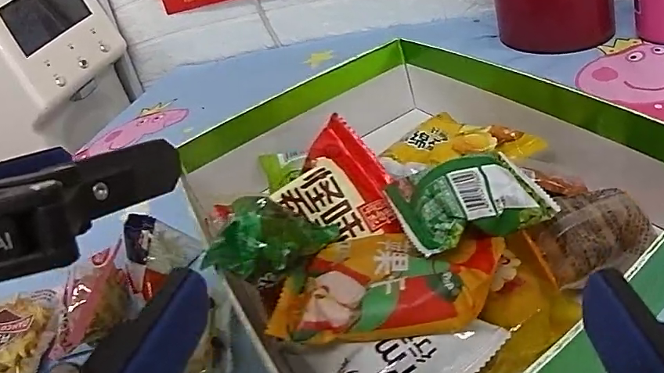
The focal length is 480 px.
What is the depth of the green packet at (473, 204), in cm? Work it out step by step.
Real size ≈ 3.7 cm
Endpoints: (455, 158), (485, 234)
Apparent size = sqrt((485 - 455)^2 + (234 - 158)^2) = 82 px
Distance = focal length * real size / apparent size = 480 * 3.7 / 82 = 21.7 cm
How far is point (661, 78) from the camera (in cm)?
37.8
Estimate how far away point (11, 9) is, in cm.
54.3
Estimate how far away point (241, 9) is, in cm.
68.1
